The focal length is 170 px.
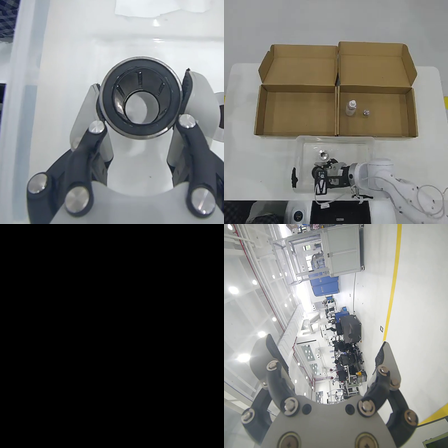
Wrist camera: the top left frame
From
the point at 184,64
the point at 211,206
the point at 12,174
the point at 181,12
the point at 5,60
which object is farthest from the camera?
the point at 5,60

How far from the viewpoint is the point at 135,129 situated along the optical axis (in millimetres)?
107

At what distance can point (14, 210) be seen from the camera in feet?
0.293

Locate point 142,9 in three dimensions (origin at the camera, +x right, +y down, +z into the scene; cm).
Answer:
(2.3, -8.6, 12.9)

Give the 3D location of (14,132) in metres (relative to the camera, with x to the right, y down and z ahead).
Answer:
(-0.044, 0.009, 0.088)

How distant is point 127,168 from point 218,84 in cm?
13.0

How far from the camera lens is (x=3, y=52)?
1.507 feet

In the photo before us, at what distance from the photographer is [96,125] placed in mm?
96

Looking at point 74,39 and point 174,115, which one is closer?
point 174,115

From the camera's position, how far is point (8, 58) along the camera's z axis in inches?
17.90

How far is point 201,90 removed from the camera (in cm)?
9.5

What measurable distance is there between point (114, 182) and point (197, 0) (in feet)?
0.589

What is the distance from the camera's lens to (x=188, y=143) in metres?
0.077

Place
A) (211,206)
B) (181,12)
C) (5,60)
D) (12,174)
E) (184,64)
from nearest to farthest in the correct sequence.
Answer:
(211,206), (12,174), (181,12), (184,64), (5,60)

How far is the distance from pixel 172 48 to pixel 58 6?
116 millimetres

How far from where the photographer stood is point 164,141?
0.170 m

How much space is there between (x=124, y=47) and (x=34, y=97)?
0.114 metres

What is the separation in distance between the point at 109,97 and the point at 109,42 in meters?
0.097

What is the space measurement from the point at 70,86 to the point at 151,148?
10.5 cm

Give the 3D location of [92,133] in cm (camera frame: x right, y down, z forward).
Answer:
(-1.0, 1.1, 9.3)

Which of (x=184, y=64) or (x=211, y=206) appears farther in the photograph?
(x=184, y=64)

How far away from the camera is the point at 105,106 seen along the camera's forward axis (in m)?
0.111

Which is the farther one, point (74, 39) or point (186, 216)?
point (74, 39)
